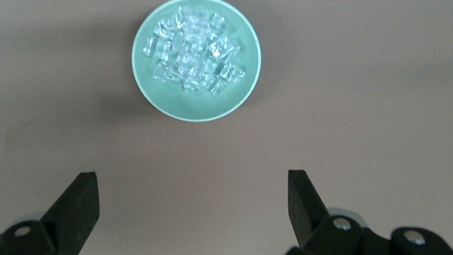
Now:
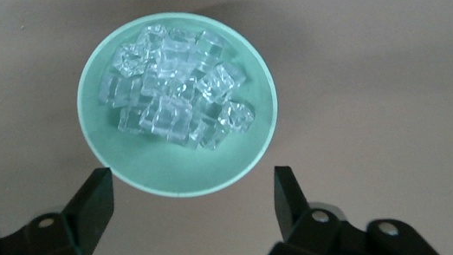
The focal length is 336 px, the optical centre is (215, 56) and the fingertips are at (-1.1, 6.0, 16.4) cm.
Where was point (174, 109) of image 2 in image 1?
[192, 64]
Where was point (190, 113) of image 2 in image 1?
[202, 68]
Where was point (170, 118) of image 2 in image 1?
[189, 70]
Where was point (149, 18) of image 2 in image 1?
out of view
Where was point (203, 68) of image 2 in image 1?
[212, 38]
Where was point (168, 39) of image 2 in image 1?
[192, 15]
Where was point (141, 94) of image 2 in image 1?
[170, 53]
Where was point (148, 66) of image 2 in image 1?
[177, 33]
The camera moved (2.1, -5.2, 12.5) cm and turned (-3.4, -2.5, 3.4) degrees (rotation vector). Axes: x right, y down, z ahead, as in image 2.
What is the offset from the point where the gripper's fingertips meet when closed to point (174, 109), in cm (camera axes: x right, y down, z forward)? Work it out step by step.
In image 1: (192, 64)
Lens distortion: small
With the camera's turn undone = (192, 64) rotated by (3.4, 2.5, -3.4) degrees = (207, 45)
Disparity in y = 45 - 109 = -64 px
Pixels from centre = 45 - 56 = -11 px
Depth = (focal length * move down - pixels from centre * move ahead) / disparity = (336 * (-5.2) - (-11) * 12.5) / (-64) = (-1747.2 - (-137.5)) / (-64) = -1609.7 / (-64) = 25.2 cm
Right of the camera = (x - centre x) * depth / focal length = (174 - 215) * 25.2 / 336 = -3.1 cm
Down from the camera = (y - centre y) * depth / focal length = (109 - 56) * 25.2 / 336 = 4.0 cm
Offset = (right, down, depth) - fingertips = (-3.1, 4.0, 25.2) - (-1.1, 6.0, 16.4) = (-2.0, -2.0, 8.8) cm
Between the fingers? no
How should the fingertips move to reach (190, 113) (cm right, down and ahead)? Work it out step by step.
In image 1: (202, 68)
Lens distortion: small
With the camera's turn undone = (202, 68) rotated by (3.4, 2.5, -3.4) degrees = (217, 48)
Disparity in y = 48 - 113 = -65 px
Pixels from centre = 48 - 56 = -8 px
Depth = (focal length * move down - pixels from centre * move ahead) / disparity = (336 * (-5.2) - (-8) * 12.5) / (-65) = (-1747.2 - (-100)) / (-65) = -1647.2 / (-65) = 25.3 cm
Right of the camera = (x - centre x) * depth / focal length = (190 - 215) * 25.3 / 336 = -1.9 cm
Down from the camera = (y - centre y) * depth / focal length = (113 - 56) * 25.3 / 336 = 4.3 cm
Offset = (right, down, depth) - fingertips = (-1.9, 4.3, 25.3) - (-1.1, 6.0, 16.4) = (-0.8, -1.7, 8.9) cm
Between the fingers? no
